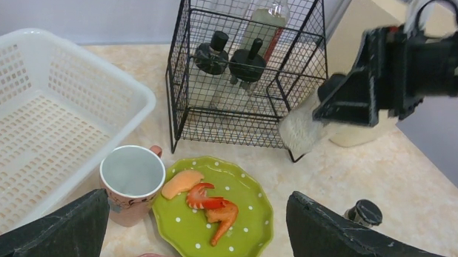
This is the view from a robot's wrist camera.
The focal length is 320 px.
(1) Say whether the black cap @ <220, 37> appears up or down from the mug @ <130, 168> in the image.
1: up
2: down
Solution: 1
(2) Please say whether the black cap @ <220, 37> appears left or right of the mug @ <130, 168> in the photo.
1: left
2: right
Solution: 2
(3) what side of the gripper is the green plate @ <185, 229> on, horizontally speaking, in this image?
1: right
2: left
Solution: 2
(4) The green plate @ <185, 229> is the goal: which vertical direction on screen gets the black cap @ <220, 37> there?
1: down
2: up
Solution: 1
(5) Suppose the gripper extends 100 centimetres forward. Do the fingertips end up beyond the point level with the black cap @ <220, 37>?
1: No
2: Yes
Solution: 2
